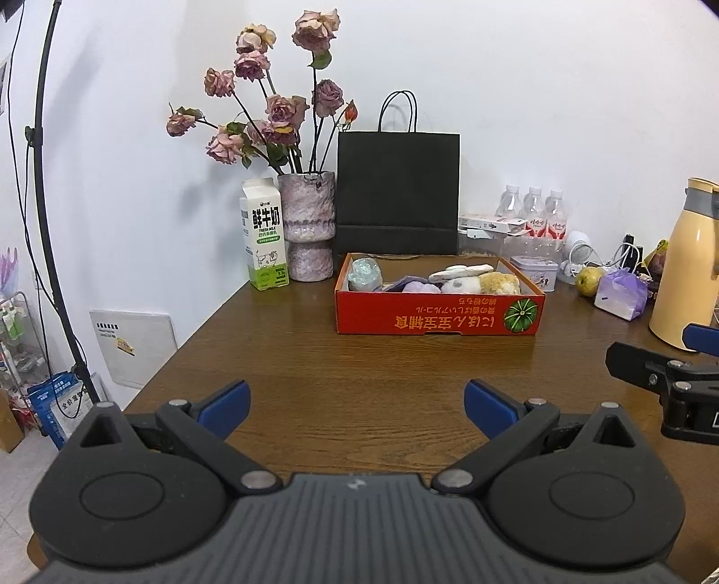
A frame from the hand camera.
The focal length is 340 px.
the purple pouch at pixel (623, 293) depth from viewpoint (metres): 0.525
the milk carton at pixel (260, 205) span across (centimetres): 8.5
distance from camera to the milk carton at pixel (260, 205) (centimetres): 64.4
